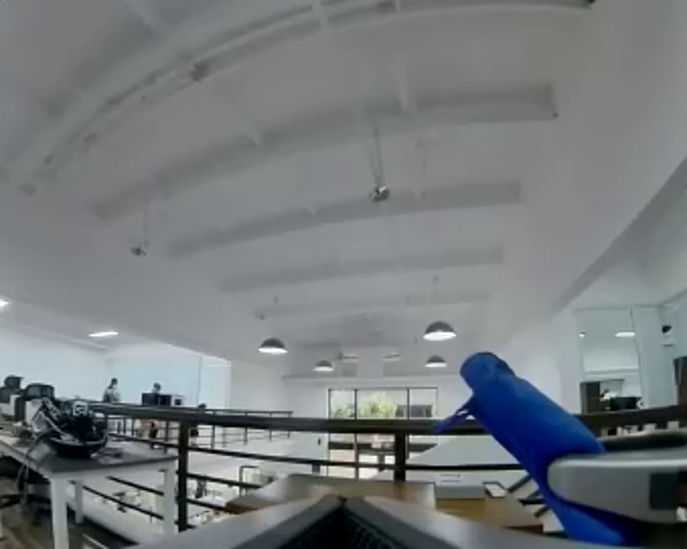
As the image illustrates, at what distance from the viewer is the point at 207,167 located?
3275 mm

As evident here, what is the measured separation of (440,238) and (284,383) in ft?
14.850

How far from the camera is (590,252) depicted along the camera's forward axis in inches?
87.82

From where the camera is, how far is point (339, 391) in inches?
255.67

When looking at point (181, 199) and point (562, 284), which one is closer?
point (562, 284)

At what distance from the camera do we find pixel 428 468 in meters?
1.242

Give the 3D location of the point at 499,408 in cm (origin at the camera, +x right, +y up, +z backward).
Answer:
(9.9, -7.9, -16.7)

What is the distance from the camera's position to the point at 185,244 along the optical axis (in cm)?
437.5

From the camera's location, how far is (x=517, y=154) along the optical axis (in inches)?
122.55

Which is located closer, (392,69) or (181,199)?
(392,69)

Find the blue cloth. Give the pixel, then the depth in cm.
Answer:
(542, 444), 13.9 cm

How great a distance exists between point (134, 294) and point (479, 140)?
495.2 cm

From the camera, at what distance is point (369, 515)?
3.05 inches

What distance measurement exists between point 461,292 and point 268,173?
3903 millimetres

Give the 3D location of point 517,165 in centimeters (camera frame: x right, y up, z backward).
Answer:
(191.6, 129.0, -323.7)

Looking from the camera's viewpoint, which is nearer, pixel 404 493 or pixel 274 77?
pixel 404 493

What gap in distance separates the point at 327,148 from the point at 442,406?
17.698 feet

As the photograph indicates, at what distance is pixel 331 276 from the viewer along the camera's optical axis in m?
5.183
